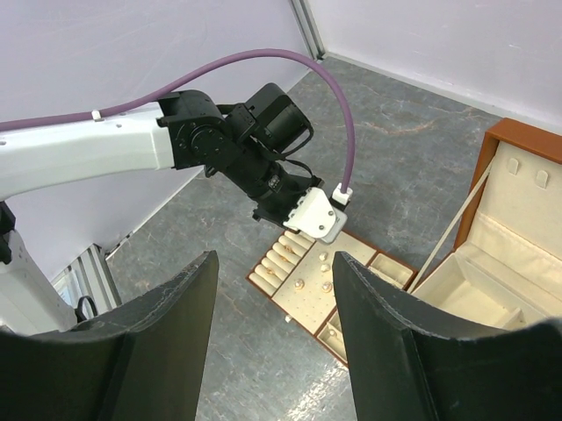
Need the farther of the point at column 190, row 60 and the point at column 252, row 324 from the camera.
[A] the point at column 252, row 324 [B] the point at column 190, row 60
=> [B] the point at column 190, row 60
Need the farther of the point at column 498, row 317 and the point at column 61, row 256 from the camera.
[A] the point at column 61, row 256 [B] the point at column 498, row 317
=> [A] the point at column 61, row 256
Need the farther of the point at column 271, row 67 and the point at column 479, row 25 from the camera.
[A] the point at column 271, row 67 [B] the point at column 479, row 25
=> [A] the point at column 271, row 67
please estimate depth for the point at column 81, row 331
[A] 0.014 metres [B] 0.024 metres [C] 0.040 metres [D] 0.068 metres
=> [D] 0.068 metres
